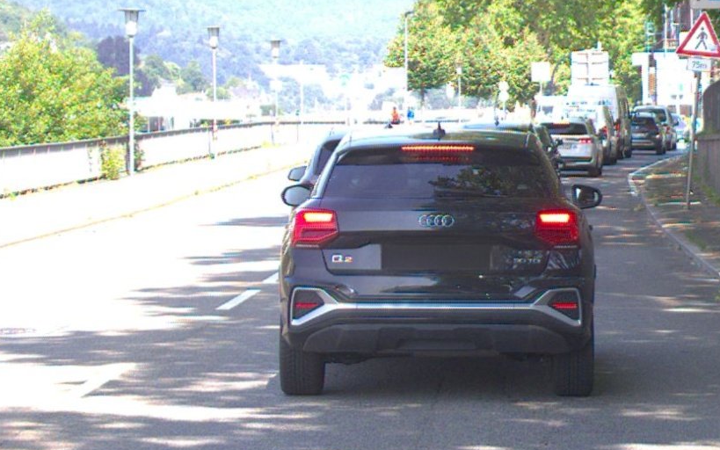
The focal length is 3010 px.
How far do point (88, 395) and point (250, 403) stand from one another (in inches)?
40.1

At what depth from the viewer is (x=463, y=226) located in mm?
16214

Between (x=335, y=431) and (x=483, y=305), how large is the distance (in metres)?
1.52

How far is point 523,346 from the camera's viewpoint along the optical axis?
16.3 meters

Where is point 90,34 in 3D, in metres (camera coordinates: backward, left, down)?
(-73.75, 6.53, -4.60)

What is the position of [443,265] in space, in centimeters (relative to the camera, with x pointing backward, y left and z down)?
(-1621, -45, 22)

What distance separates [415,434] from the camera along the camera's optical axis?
14962 mm

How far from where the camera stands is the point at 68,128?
2771 inches

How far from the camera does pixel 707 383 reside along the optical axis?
17.9 metres

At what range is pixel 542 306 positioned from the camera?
16181mm

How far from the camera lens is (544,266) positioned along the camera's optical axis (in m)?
16.3

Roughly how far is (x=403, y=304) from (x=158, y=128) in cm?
6292

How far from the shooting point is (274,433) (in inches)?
590

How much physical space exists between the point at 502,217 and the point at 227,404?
1826 mm

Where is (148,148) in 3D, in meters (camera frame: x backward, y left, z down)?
(-74.15, 5.17, -1.85)

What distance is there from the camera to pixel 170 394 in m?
17.0
